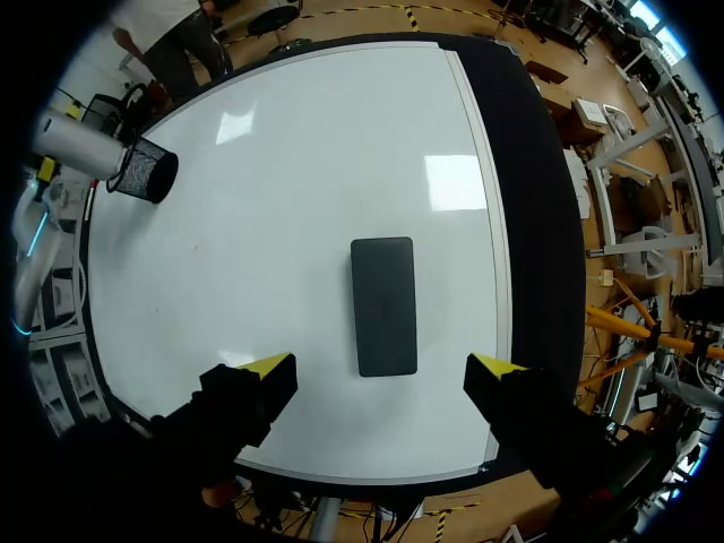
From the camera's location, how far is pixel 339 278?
0.218 meters

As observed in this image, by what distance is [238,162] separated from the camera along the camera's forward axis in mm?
224

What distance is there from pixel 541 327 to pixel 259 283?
0.302 meters

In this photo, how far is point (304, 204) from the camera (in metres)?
0.219

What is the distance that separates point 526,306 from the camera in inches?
8.26

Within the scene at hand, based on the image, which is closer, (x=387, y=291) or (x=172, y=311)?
(x=387, y=291)

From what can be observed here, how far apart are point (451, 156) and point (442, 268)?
0.114m

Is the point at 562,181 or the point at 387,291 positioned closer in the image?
the point at 387,291

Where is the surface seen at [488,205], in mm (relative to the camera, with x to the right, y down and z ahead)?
(110, -66, 210)

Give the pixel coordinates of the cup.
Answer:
[147,172]

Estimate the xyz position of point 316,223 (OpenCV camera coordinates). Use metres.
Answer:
(-0.057, -0.046, 0.219)

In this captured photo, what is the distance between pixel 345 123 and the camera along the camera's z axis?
21.8 centimetres

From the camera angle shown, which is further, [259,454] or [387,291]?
[259,454]

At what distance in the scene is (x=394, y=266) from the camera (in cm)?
17.7

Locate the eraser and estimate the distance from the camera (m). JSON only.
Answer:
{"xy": [382, 303], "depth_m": 0.177}

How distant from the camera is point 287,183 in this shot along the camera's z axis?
0.723ft

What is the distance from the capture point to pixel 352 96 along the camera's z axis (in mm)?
218

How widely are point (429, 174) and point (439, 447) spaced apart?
11.67 inches

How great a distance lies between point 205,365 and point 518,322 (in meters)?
0.369
